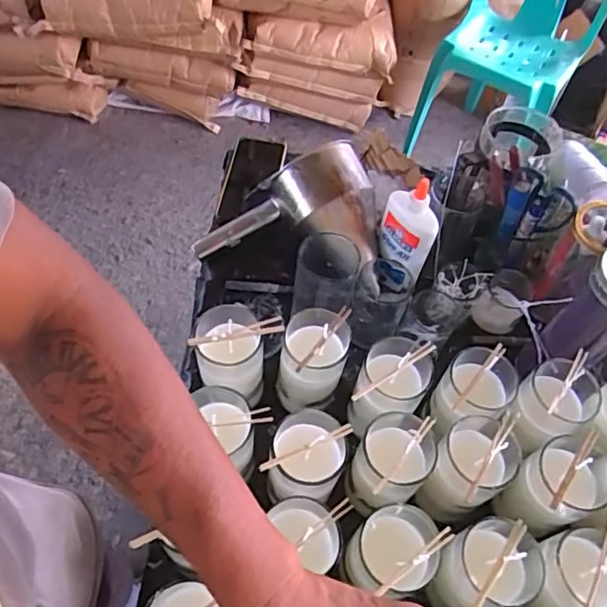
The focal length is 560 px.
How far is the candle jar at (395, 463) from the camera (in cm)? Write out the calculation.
Opposite edges: (413, 414), (364, 514)
True size ~ 10.4 cm
Size in pixels = sqrt((413 - 364)**2 + (514 - 414)**2) = 111 px
Depth = focal length * true size / size in pixels = 560 * 10.4 / 111 = 52.5 cm
